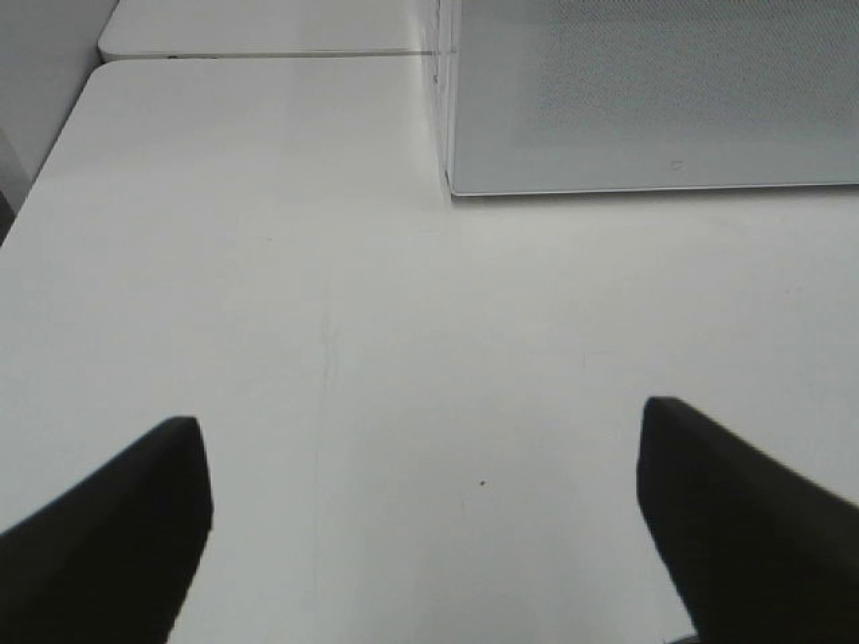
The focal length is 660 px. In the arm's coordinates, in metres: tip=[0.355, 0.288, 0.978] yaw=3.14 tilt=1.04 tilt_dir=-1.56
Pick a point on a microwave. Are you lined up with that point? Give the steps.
Microwave: at (561, 94)
Spot straight below the gripper: below the image
Gap right in the image ≈ 0.097 m
Gap up in the image ≈ 0.355 m
Image right, in the arm's axes = (cos(yaw), sin(yaw)) = (cos(3.14), sin(3.14)) = (-1.000, 0.002)
Image up, in the arm's axes = (-sin(yaw), cos(yaw)) = (-0.002, -1.000)
Move = gap right * image right + gap up * image up = 0.097 * (-1.000, 0.002) + 0.355 * (-0.002, -1.000) = (-0.098, -0.355) m
New position = tip + move = (0.355, 0.288) + (-0.098, -0.355) = (0.257, -0.067) m
Length of the move = sqrt((-0.098)^2 + (-0.355)^2) = 0.368 m
Lined up (within 0.02 m)? 0.368 >= 0.02, so no
